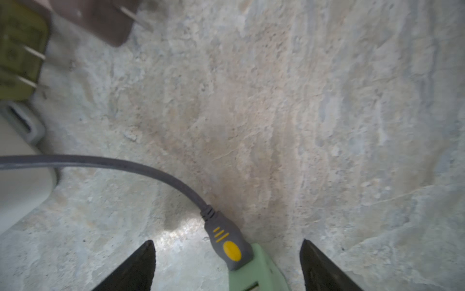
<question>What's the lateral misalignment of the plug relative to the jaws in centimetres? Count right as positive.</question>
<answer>+0.3</answer>
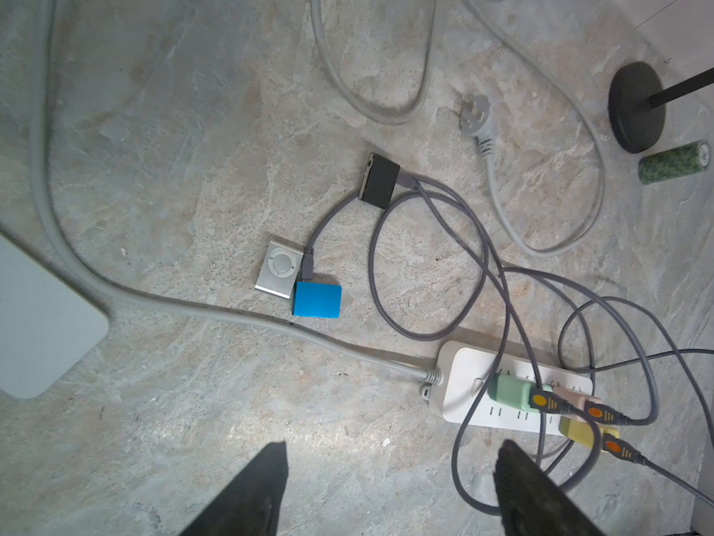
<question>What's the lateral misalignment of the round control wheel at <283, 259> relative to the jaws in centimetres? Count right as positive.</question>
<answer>-8.8</answer>
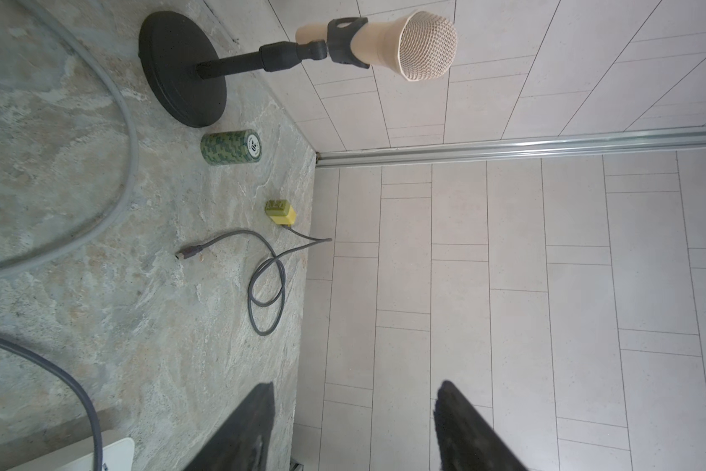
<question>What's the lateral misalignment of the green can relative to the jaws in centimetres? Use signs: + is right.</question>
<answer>-15.7</answer>
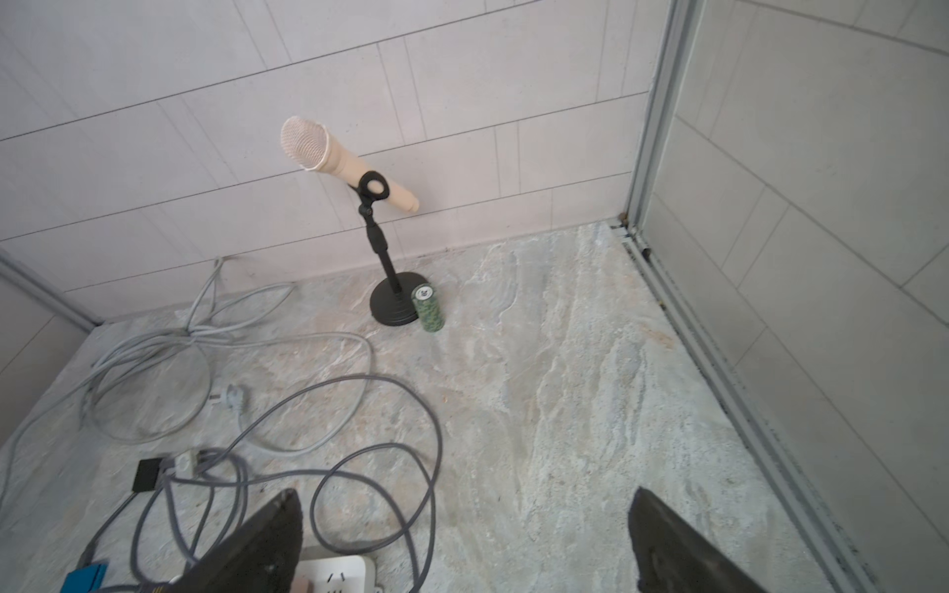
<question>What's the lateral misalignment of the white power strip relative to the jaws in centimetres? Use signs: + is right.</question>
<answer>-11.5</answer>
